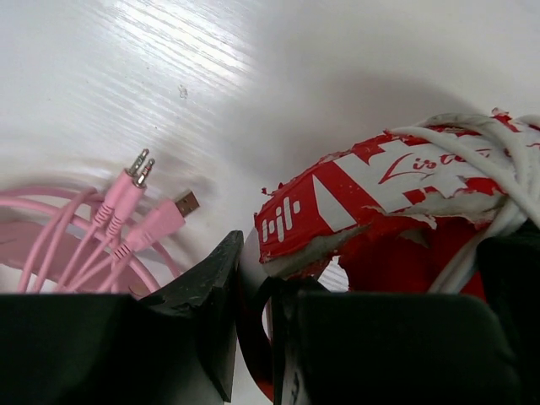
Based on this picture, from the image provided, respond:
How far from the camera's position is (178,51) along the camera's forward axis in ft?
0.572

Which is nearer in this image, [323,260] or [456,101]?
[323,260]

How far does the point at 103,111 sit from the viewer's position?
18.6cm

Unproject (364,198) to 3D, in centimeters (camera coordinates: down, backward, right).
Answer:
(-0.2, -7.9, 2.3)

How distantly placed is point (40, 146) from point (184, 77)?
97 mm

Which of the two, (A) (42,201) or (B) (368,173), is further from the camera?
(A) (42,201)

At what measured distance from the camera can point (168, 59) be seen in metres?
0.176

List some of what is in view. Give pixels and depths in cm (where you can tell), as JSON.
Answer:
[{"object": "white cable", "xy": [495, 175]}, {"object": "red headband", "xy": [371, 181], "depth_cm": 8.1}]

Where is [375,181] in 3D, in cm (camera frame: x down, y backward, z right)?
(-0.6, -8.1, 2.6)

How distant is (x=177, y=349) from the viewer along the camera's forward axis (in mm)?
52

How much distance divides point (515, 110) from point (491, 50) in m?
0.039

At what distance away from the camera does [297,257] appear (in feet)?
0.271

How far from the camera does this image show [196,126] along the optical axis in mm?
190

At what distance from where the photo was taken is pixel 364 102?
0.185 m

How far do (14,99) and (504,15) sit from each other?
267 mm

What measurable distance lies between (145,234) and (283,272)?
0.327 ft

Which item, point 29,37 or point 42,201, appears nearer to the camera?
point 29,37

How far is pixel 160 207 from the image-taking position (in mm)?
167
